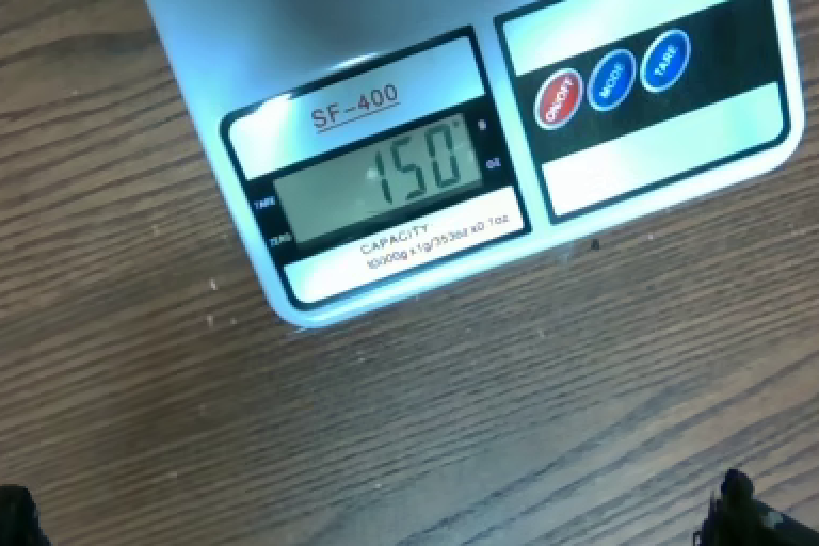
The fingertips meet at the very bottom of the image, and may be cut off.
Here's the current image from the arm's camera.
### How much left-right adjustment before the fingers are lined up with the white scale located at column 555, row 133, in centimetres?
Right: 4.5 centimetres.

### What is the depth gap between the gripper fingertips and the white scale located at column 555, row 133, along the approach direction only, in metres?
0.109 metres.

